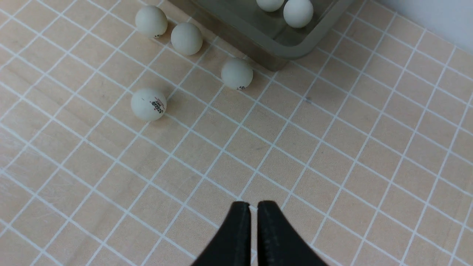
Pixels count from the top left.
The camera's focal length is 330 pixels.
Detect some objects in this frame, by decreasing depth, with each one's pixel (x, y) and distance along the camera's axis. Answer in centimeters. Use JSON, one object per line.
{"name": "white ball", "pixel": [151, 21], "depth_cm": 42.0}
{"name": "white ball", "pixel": [186, 38], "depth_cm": 41.6}
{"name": "white ball", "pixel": [236, 73], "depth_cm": 40.8}
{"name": "white ball", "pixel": [147, 104], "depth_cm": 37.8}
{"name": "gray tray", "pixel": [265, 37], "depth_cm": 35.6}

